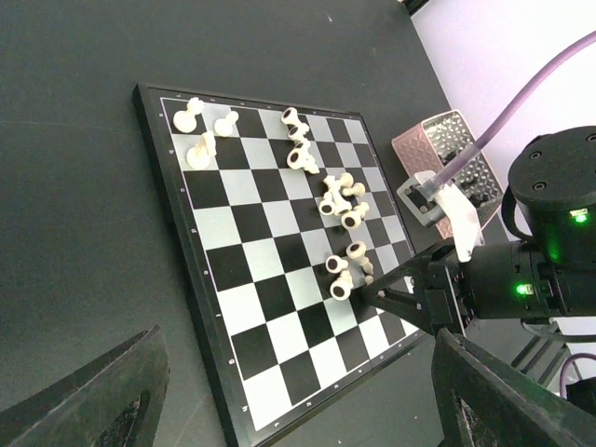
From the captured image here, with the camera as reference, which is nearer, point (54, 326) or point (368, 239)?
point (54, 326)

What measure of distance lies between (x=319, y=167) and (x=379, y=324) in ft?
0.548

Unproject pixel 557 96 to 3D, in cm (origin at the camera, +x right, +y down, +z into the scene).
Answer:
(45.9, -23.1, 64.3)

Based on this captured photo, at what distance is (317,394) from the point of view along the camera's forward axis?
28.0cm

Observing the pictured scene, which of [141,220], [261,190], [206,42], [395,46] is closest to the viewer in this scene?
[141,220]

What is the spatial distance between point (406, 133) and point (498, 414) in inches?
18.96

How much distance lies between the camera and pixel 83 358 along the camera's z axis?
20.8 cm

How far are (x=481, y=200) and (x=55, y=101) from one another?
0.598 metres

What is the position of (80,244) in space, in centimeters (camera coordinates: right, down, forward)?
(-13.8, 1.2, 22.8)

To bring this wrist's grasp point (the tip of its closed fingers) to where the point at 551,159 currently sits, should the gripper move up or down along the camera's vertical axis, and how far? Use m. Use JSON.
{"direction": "up", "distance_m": 0.069}

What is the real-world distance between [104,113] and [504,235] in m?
0.673

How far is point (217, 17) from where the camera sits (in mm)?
383

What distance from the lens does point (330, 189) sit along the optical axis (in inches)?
14.23

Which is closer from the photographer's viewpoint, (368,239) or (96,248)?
(96,248)

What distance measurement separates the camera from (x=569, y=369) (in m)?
0.642

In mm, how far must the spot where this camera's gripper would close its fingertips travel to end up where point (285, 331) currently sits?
192

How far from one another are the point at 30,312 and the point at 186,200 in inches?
4.55

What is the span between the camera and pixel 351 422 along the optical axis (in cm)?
30.9

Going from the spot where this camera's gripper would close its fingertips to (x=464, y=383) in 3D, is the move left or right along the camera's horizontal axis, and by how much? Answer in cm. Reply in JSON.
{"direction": "right", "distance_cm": 3.4}

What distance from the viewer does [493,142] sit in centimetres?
72.3

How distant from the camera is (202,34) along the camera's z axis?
0.359 m

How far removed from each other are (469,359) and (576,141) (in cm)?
18.1

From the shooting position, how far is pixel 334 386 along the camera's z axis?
293mm

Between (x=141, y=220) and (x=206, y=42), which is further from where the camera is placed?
(x=206, y=42)

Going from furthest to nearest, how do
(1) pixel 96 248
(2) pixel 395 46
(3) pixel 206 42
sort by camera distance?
(2) pixel 395 46, (3) pixel 206 42, (1) pixel 96 248

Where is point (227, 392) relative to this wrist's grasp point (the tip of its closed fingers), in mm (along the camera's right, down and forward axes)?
(-48, 76, 143)

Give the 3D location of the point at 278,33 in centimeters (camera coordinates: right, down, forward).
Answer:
(-2.5, -23.5, 44.3)
